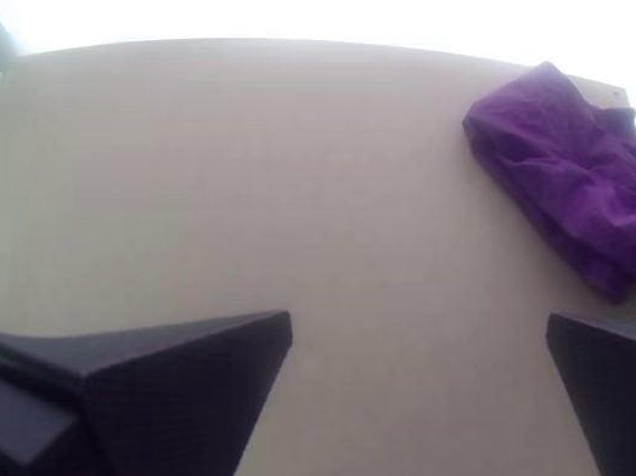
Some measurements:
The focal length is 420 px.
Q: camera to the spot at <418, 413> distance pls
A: 33.3 cm
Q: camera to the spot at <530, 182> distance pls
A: 36.5 cm
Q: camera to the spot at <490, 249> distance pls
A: 38.5 cm
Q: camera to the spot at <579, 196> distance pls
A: 33.0 cm
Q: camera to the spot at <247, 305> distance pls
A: 39.9 cm
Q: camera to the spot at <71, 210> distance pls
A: 48.8 cm
